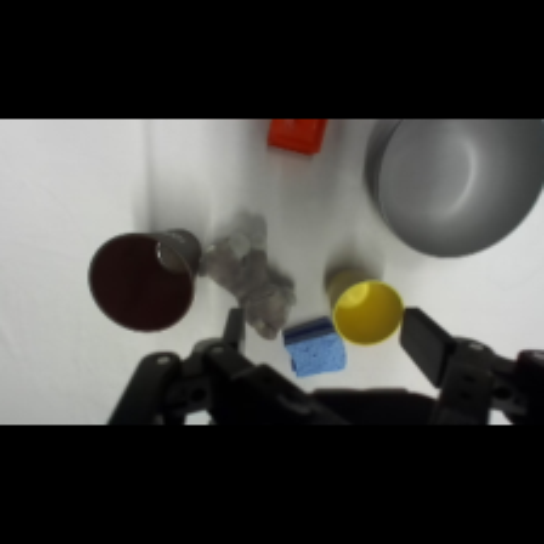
What's the z-distance of the spot at pixel (513, 171) from the camera?
[A] 327mm
[B] 471mm
[C] 228mm
[D] 158mm
A
Distance of the spot at pixel (292, 200) from camera < 290mm?
[A] No
[B] Yes
A
Say the depth of the spot at pixel (324, 297).
[A] 406mm
[B] 777mm
A
What depth would a depth sensor at the camera report for the spot at pixel (132, 246)?
[A] 177mm
[B] 313mm
B
